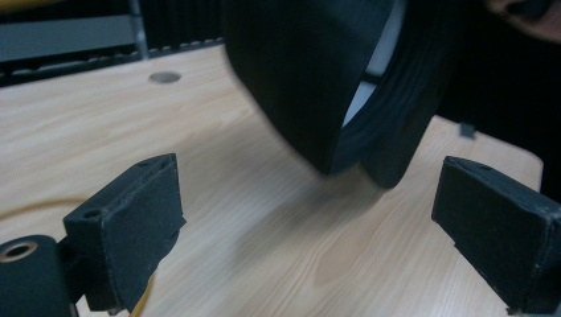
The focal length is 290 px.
Between point (146, 136) and point (135, 57), which is nearer the lens?
A: point (135, 57) B: point (146, 136)

B

Can you tell how far point (232, 231) is from the camera?
A: 35.8 centimetres B: 24.1 centimetres

B

Does point (117, 56) appear closer to the camera than point (365, 20) in this picture?
A: No B: Yes

A

